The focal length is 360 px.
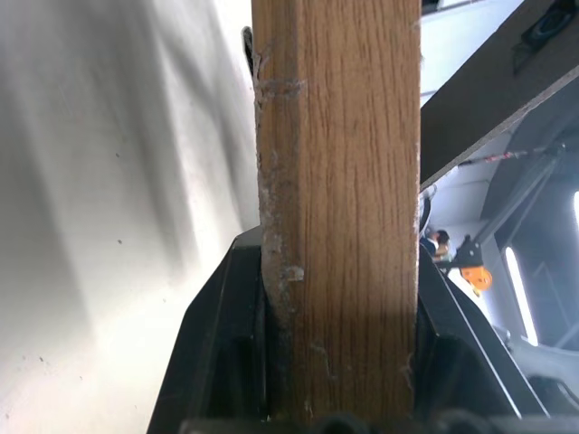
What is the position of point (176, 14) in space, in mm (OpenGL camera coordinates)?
(-72, 130, -225)

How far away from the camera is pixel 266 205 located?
0.061 meters

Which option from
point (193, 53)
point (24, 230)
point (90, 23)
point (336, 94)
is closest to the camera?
point (336, 94)

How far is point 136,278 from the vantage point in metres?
0.153

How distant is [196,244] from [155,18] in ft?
0.429

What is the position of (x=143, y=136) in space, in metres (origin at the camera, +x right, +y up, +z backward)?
(-0.072, 0.040, -0.174)

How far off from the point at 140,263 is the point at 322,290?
0.121m

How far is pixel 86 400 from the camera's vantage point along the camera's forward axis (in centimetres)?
12.1

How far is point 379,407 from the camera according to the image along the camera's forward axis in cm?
6.2

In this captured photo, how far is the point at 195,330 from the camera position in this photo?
61 millimetres

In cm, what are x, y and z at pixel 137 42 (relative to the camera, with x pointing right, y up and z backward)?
(-7.7, 9.0, -18.0)

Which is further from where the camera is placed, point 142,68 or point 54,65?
point 142,68

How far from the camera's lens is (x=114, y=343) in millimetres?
137

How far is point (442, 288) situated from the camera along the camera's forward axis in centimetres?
6.6

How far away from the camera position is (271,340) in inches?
2.45

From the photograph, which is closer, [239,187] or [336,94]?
[336,94]

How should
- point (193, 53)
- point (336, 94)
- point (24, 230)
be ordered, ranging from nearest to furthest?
point (336, 94) → point (24, 230) → point (193, 53)

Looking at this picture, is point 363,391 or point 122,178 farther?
point 122,178

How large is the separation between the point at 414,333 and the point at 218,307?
1.35 inches

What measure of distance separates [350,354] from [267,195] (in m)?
0.031

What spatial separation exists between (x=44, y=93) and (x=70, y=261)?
6.0cm

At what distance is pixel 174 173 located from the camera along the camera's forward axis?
0.645ft
